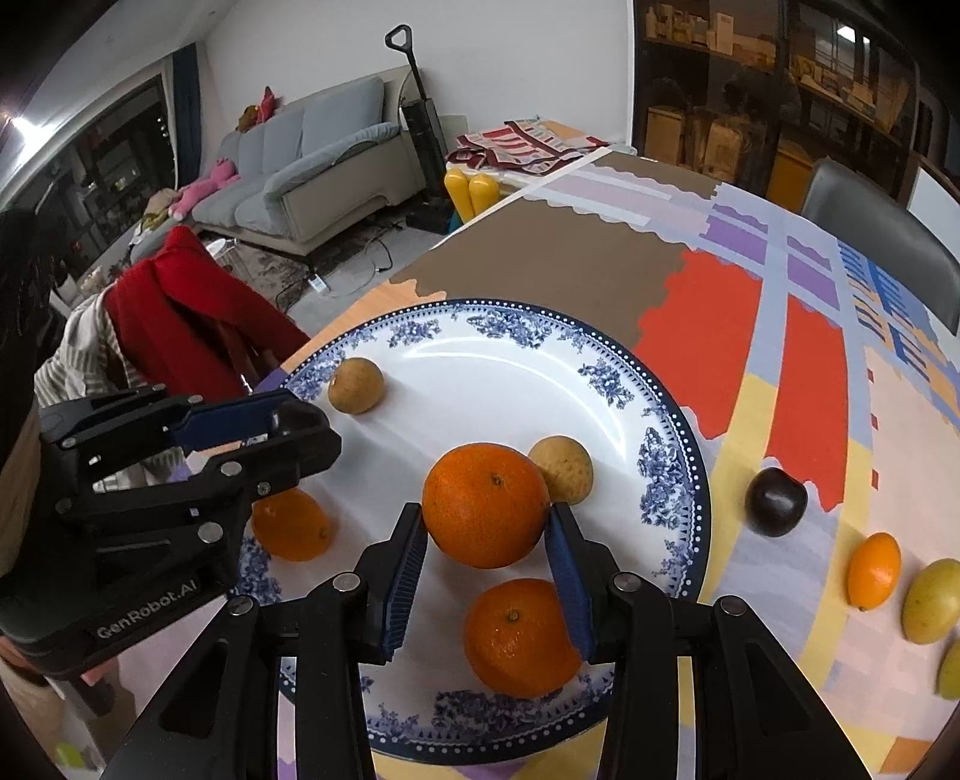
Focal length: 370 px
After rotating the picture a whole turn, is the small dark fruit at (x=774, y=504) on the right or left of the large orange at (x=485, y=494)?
right
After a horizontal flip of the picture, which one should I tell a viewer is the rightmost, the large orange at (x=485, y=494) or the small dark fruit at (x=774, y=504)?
the large orange
